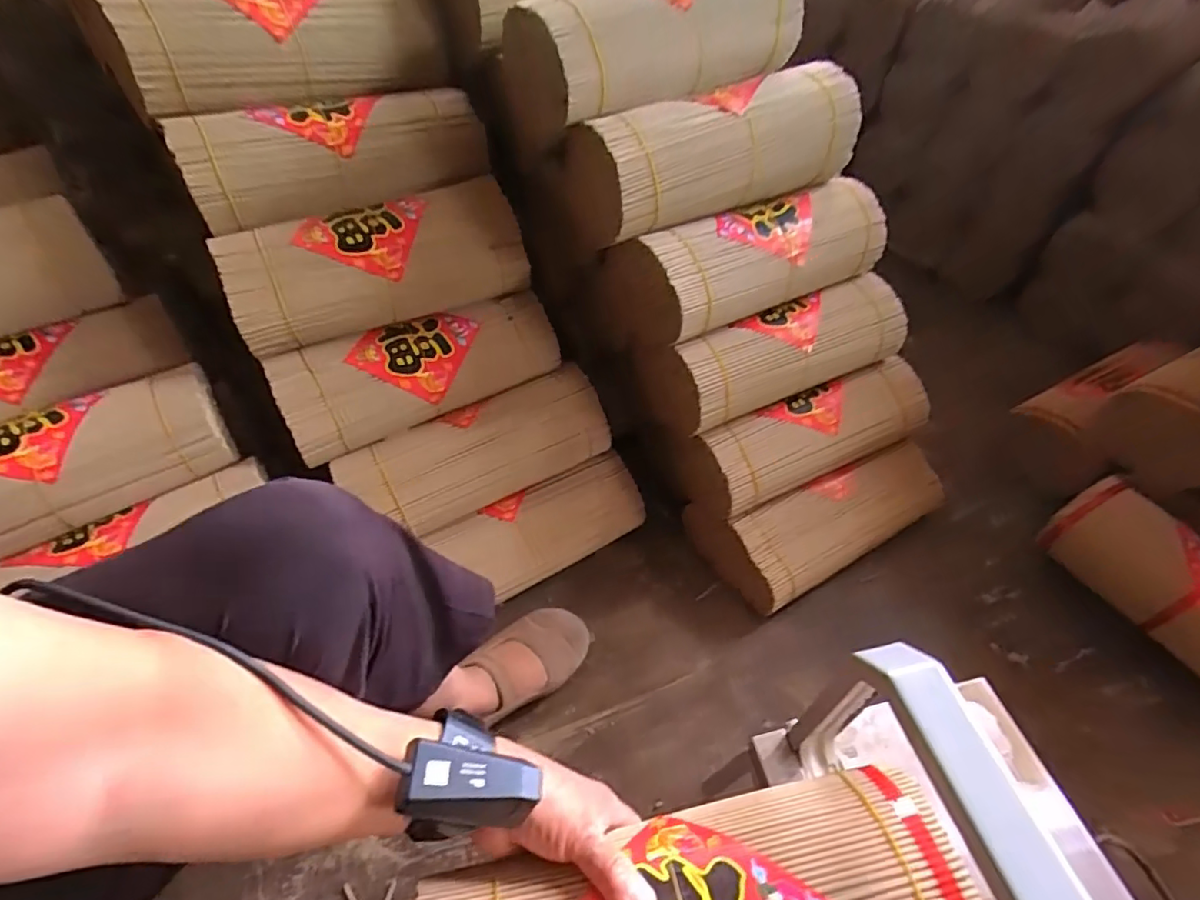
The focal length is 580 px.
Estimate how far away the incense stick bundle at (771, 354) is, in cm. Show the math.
Opposite edges: (642, 406), (904, 310)
True span ≈ 35.5 cm
Apparent span = √((904 - 642)² + (406 - 310)²) = 279 px
Depth = focal length × true span / apparent span = 580 × 35.5 / 279 = 73.8 cm
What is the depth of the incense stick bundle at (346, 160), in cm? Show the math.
Opposite edges: (183, 179), (487, 144)
True span ≈ 33.8 cm
Apparent span = √((487 - 183)² + (179 - 144)²) = 306 px
Depth = focal length × true span / apparent span = 580 × 33.8 / 306 = 64.1 cm
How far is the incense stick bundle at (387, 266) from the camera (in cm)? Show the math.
Opposite edges: (226, 302), (517, 225)
True span ≈ 33.7 cm
Apparent span = √((517 - 226)² + (302 - 225)²) = 301 px
Depth = focal length × true span / apparent span = 580 × 33.7 / 301 = 64.9 cm
